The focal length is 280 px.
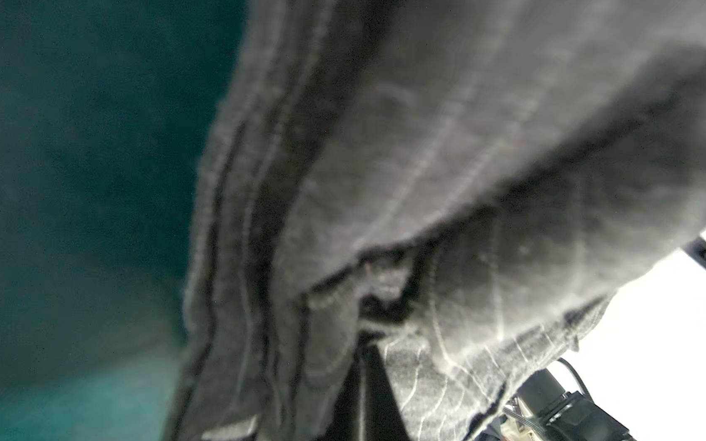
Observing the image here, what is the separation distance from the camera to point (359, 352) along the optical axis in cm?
8.9

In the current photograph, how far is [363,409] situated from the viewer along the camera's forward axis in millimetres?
73

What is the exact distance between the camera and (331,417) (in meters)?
0.069

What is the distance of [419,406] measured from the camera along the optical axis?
0.431 feet

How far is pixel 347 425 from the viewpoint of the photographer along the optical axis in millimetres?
66
